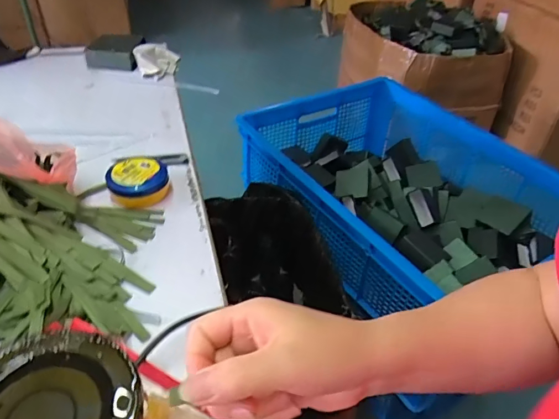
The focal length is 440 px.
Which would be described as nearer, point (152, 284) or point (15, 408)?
point (15, 408)

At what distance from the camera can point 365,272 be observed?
0.93m

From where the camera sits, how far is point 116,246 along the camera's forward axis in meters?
0.49

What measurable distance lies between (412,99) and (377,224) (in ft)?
1.73

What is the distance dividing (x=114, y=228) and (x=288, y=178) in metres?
0.58

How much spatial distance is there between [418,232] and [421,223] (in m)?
0.06

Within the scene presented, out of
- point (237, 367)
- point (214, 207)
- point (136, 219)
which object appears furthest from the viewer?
point (214, 207)

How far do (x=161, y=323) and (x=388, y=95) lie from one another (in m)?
1.20

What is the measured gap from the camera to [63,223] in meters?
0.47

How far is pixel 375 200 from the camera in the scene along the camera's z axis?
1.17 meters

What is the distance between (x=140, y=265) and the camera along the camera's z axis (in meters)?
0.47

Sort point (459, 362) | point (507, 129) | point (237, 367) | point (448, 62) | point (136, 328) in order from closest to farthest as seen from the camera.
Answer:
point (237, 367) → point (459, 362) → point (136, 328) → point (448, 62) → point (507, 129)

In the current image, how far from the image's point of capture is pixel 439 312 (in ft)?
1.06

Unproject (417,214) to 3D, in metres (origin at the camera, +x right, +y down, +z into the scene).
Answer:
(0.337, 0.011, 1.067)

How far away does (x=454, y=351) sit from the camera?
1.034ft

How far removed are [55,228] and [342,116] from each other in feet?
3.43

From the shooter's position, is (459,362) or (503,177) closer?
(459,362)

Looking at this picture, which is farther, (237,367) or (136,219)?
(136,219)

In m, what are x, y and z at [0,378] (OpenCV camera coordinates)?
(-0.177, 0.107, 0.280)

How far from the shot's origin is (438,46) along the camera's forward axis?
1749 mm

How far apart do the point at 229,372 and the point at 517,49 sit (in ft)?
6.17

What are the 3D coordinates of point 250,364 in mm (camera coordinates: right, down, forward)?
(-16, 85, 242)

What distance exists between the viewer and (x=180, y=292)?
43.5 centimetres
